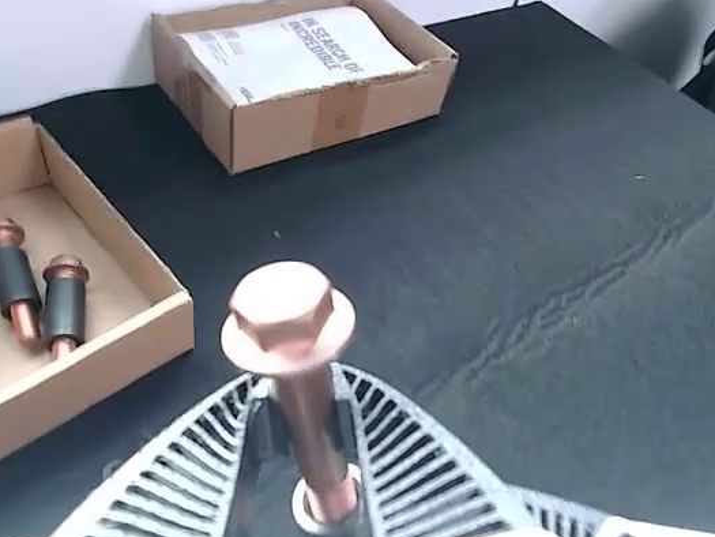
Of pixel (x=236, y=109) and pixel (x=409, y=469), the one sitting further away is pixel (x=236, y=109).
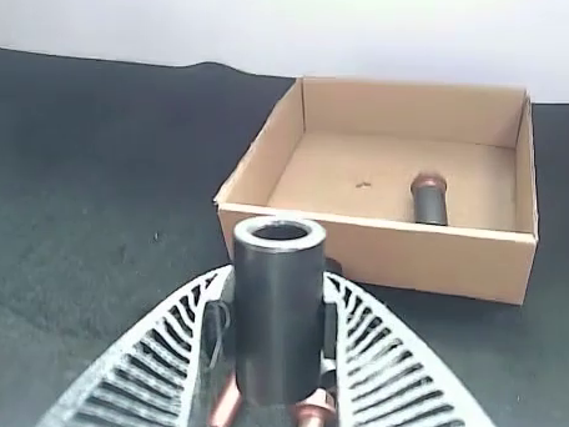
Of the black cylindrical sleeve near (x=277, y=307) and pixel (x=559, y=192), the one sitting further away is pixel (x=559, y=192).
